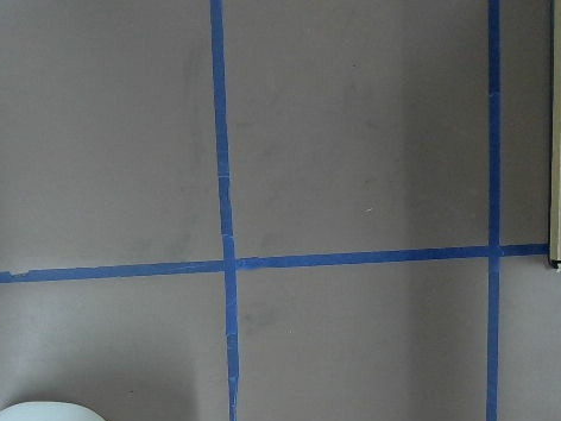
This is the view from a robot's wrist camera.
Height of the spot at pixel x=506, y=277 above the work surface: 0.0cm.
